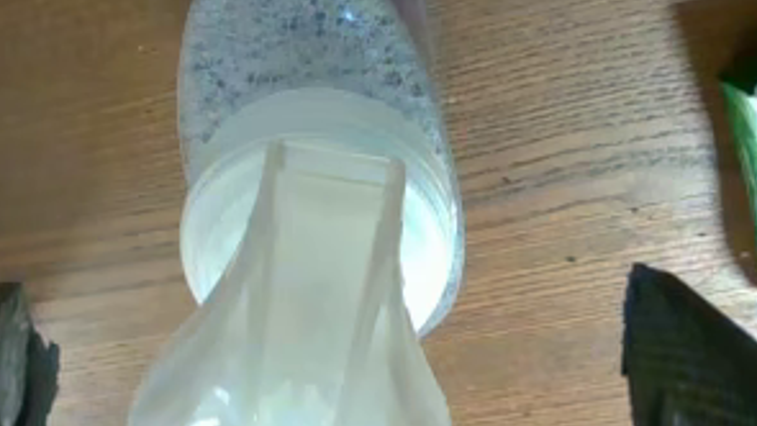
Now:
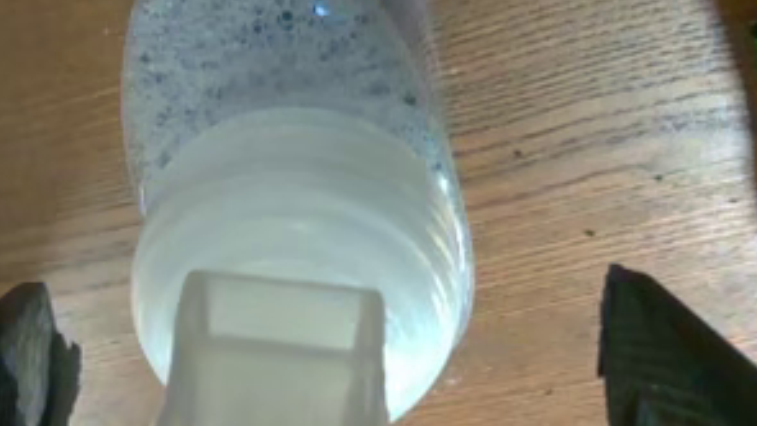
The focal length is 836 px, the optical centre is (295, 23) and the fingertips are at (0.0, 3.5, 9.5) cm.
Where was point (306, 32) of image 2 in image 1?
[335, 29]
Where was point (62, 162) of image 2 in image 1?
[89, 168]
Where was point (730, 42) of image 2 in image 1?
[699, 86]
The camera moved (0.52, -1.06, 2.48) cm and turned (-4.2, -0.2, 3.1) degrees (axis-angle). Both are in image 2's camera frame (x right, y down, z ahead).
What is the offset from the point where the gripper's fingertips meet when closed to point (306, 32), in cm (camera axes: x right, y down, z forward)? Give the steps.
In image 1: (335, 29)
Lens distortion: small
Corrected for the turn = (335, 29) rotated by (4.2, 0.2, -3.1) degrees = (337, -35)
Parallax in y = -35 - 32 = -67 px
Pixels from centre = -35 - 23 = -58 px
Depth = (focal length * move down - pixels from centre * move ahead) / parallax = (836 * (-1.06) - (-58) * 2.48) / (-67) = (-886.16 - (-143.84)) / (-67) = -742.32 / (-67) = 11.1 cm
Right of the camera = (x - centre x) * depth / focal length = (306 - 295) * 11.1 / 836 = 0.1 cm
Down from the camera = (y - centre y) * depth / focal length = (32 - 23) * 11.1 / 836 = 0.1 cm
Offset = (right, down, depth) - fingertips = (0.1, 0.1, 11.1) - (0.0, 3.5, 9.5) = (0.1, -3.4, 1.6) cm
If I closed now, would that point be between the fingertips? no
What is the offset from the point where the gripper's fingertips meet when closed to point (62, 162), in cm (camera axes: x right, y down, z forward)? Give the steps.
In image 1: (89, 168)
Lens distortion: small
Corrected for the turn = (89, 168) rotated by (4.2, 0.2, -3.1) degrees = (101, 116)
Parallax in y = 116 - 162 = -46 px
Pixels from centre = 116 - 23 = 93 px
Depth = (focal length * move down - pixels from centre * move ahead) / parallax = (836 * (-1.06) - 93 * 2.48) / (-46) = (-886.16 - 230.64) / (-46) = -1116.8 / (-46) = 24.3 cm
Right of the camera = (x - centre x) * depth / focal length = (62 - 295) * 24.3 / 836 = -6.8 cm
Down from the camera = (y - centre y) * depth / focal length = (162 - 23) * 24.3 / 836 = 4.0 cm
Offset = (right, down, depth) - fingertips = (-6.8, 4.0, 24.3) - (0.0, 3.5, 9.5) = (-6.8, 0.5, 14.8) cm
If I closed now, would that point be between the fingertips? no
